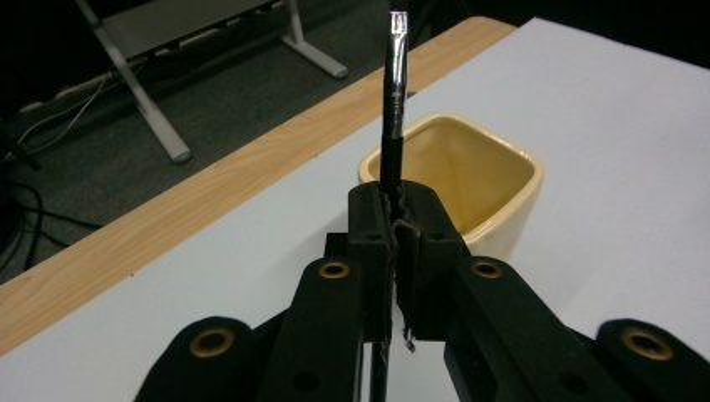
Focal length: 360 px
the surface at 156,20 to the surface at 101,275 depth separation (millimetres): 1043
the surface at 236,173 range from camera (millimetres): 406
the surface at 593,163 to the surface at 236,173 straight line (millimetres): 362
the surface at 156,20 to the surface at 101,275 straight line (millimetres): 1392
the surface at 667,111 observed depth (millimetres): 373
